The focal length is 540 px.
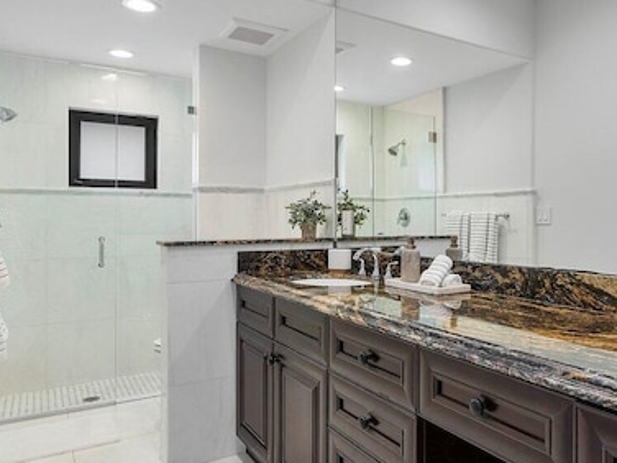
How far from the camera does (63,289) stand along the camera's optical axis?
11.5 ft

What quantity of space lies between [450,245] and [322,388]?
72 cm

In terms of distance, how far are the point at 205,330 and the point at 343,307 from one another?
1.10 meters

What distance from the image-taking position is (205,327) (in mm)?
2470

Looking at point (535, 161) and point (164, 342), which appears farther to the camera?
point (164, 342)

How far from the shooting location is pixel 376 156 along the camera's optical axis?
253 cm

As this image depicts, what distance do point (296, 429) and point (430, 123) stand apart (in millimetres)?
1268

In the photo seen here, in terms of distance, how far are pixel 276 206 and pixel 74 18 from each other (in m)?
1.39

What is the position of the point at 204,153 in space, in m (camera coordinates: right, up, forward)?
(-0.60, 0.46, 3.28)

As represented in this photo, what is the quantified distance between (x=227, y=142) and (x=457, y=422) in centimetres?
252

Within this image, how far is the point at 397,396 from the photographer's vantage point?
4.33 ft

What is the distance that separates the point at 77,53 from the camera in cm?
338

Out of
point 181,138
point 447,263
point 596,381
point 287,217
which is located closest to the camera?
point 596,381

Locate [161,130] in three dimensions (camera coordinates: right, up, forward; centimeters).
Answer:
(-95, 67, 370)

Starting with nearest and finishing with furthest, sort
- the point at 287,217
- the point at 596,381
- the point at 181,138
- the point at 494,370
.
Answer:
the point at 596,381
the point at 494,370
the point at 287,217
the point at 181,138

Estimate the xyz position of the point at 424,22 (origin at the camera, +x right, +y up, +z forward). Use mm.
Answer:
(527, 945, 2381)

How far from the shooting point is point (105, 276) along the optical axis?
3.59m

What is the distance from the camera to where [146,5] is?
267 centimetres

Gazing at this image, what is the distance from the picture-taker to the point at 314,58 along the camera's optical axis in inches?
110

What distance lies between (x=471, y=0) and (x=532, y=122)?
63 cm

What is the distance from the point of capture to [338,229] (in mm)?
2681

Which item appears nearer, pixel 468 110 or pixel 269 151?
pixel 468 110

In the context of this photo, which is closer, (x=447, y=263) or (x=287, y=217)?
(x=447, y=263)
